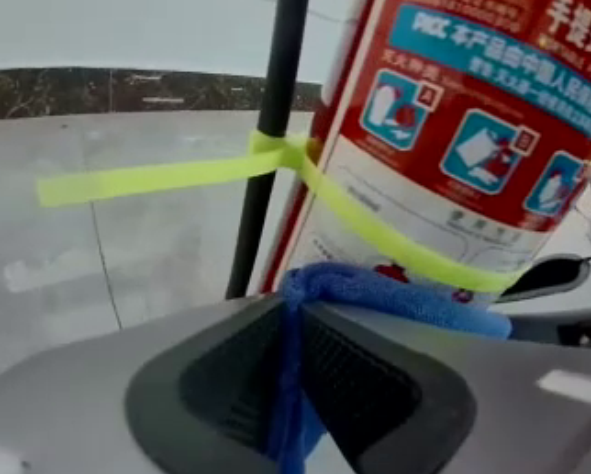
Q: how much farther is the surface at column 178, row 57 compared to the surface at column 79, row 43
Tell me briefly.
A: 13.3 cm behind.
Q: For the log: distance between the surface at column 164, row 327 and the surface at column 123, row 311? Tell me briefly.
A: About 19.6 cm apart.
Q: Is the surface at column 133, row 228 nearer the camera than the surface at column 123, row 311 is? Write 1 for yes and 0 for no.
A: 0
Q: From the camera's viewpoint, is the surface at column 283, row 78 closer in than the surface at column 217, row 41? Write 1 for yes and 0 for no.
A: 1
